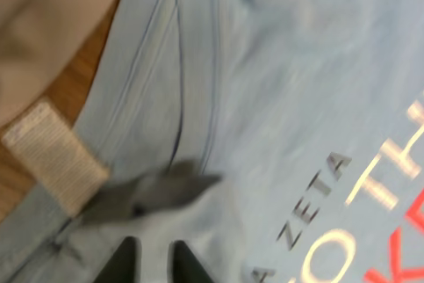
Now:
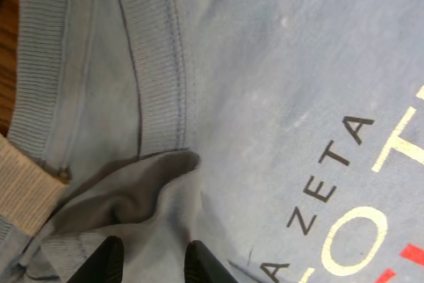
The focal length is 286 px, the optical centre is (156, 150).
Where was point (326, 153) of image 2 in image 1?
[314, 181]
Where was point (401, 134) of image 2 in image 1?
[371, 173]
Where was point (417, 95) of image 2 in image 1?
[383, 145]
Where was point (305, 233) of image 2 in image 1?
[291, 247]
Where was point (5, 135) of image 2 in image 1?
[70, 129]
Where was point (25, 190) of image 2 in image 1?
[75, 176]
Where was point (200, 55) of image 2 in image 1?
[231, 91]
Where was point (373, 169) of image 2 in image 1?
[348, 199]
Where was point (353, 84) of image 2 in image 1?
[338, 131]
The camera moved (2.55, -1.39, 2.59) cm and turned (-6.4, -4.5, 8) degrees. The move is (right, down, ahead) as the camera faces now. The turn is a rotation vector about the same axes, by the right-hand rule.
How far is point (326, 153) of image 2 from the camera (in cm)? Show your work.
Same point in image 1: (314, 181)
Lens distortion: small
Without the rotation = (314, 181) rotated by (6.4, 4.5, -8) degrees = (345, 125)
Parallax in y = 125 - 153 = -28 px
Pixels from centre = 125 - 150 = -25 px
Depth = (focal length * move down - pixels from centre * move ahead) / parallax = (286 * (-1.39) - (-25) * 2.59) / (-28) = (-397.54 - (-64.75)) / (-28) = -332.79 / (-28) = 11.9 cm
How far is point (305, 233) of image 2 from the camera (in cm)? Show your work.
Same point in image 1: (291, 247)
Lens distortion: small
Without the rotation = (291, 247) rotated by (6.4, 4.5, -8) degrees = (326, 195)
Parallax in y = 195 - 233 = -38 px
Pixels from centre = 195 - 150 = 45 px
Depth = (focal length * move down - pixels from centre * move ahead) / parallax = (286 * (-1.39) - 45 * 2.59) / (-38) = (-397.54 - 116.55) / (-38) = -514.09 / (-38) = 13.5 cm
